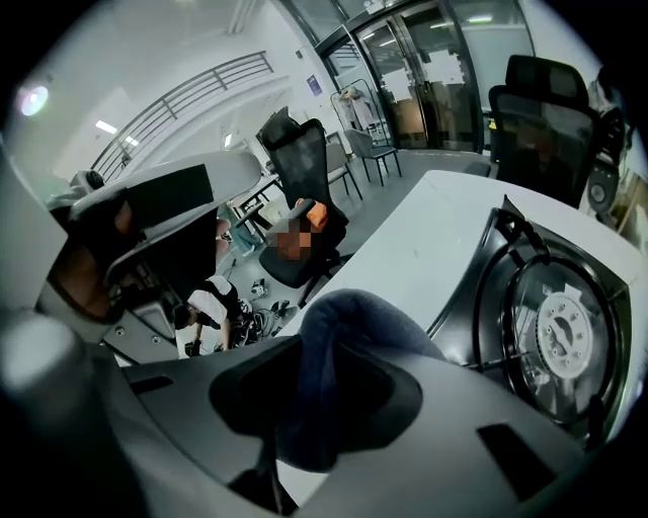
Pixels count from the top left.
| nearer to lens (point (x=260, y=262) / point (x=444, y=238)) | point (x=444, y=238) |
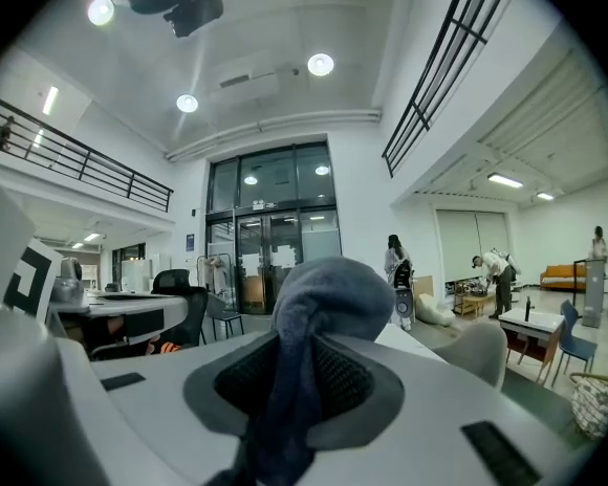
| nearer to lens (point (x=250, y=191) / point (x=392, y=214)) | point (x=392, y=214) |
